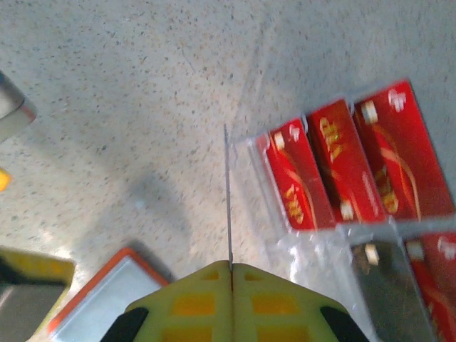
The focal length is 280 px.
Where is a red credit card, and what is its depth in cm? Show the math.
Pixel: (414, 192)
Endpoints: (378, 92), (423, 216)
Size in the image = sqrt((423 - 378)**2 + (216 - 92)**2) = 132 px
True size ~ 8.3 cm
Depth = focal length * true size / size in the image = 280 * 8.3 / 132 = 17.6 cm
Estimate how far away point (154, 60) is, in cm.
27.4
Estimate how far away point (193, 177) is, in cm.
26.7
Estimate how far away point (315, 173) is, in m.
0.199
